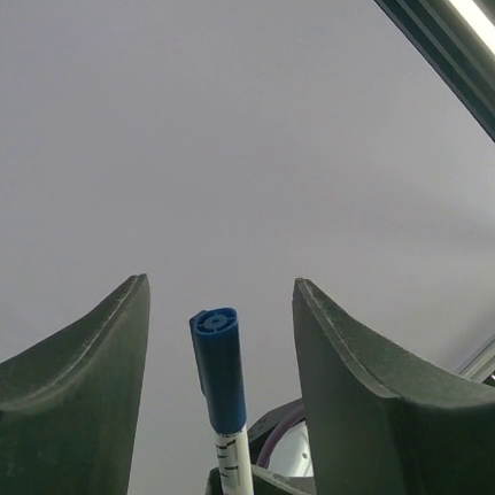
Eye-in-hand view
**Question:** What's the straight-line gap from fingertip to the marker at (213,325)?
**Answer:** 2.6 cm

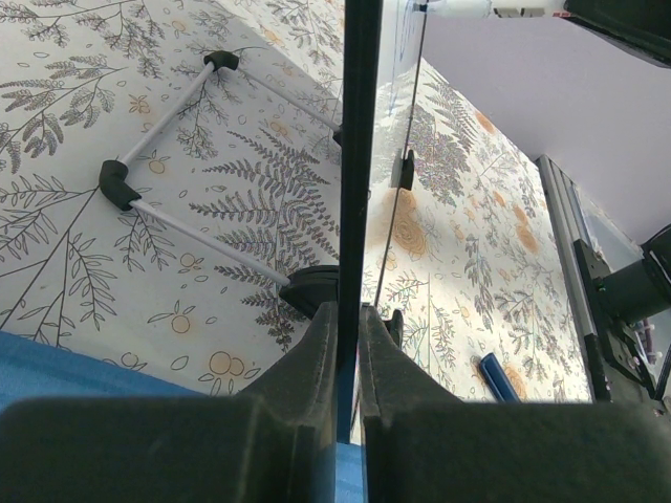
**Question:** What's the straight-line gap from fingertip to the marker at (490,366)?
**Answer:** 21.8 cm

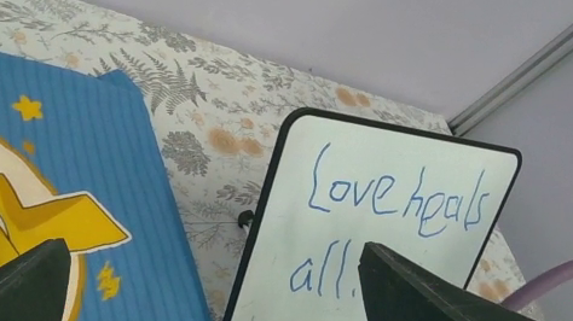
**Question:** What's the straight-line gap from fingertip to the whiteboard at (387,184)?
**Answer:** 33.5 cm

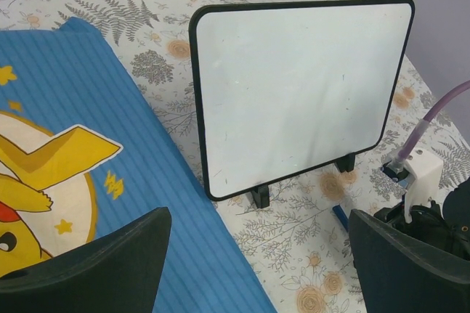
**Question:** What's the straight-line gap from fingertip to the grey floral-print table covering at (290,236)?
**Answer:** 27.6 cm

